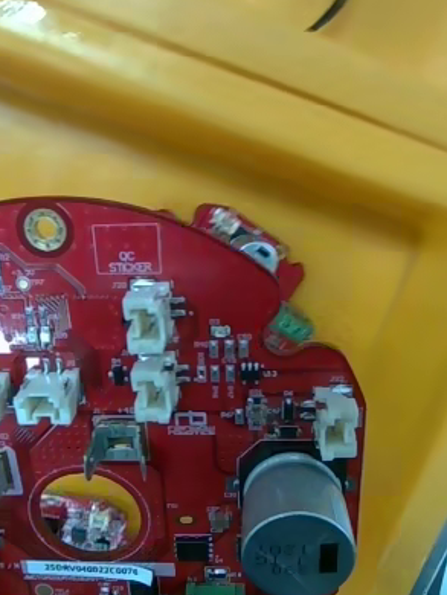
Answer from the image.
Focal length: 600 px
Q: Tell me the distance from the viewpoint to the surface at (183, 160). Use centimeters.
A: 22.9 cm
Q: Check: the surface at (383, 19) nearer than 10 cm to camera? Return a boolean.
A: false
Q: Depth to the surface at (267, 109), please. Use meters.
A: 0.167 m
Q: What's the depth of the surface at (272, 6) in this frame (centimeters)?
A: 22.2 cm
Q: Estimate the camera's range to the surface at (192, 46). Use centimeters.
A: 16.1 cm
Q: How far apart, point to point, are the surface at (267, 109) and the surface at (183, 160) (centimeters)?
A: 6.8 cm
